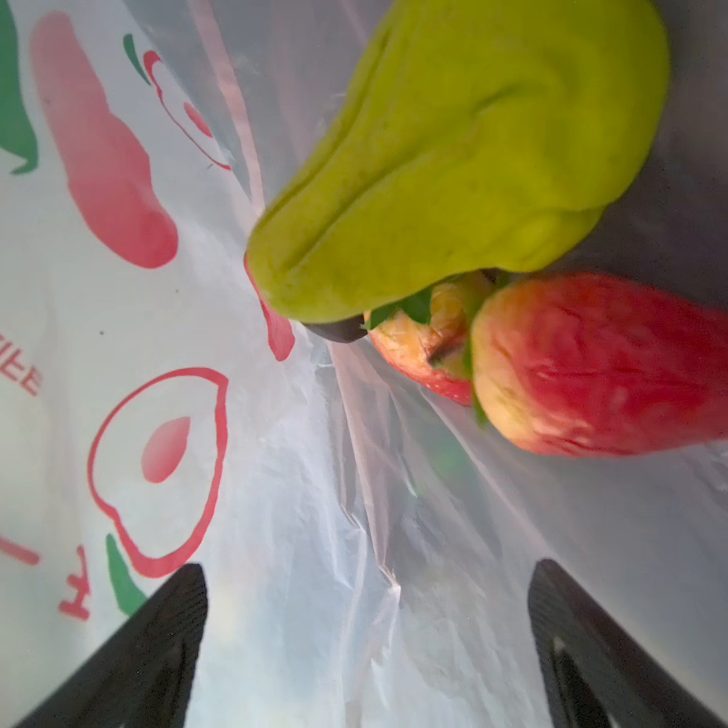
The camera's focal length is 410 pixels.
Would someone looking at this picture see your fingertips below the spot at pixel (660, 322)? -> Yes.
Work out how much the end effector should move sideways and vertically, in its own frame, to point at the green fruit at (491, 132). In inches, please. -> Right 1.0 in and up 3.5 in.
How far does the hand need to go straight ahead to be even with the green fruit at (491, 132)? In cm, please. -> Around 2.1 cm.
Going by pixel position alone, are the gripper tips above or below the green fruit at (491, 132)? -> Below.
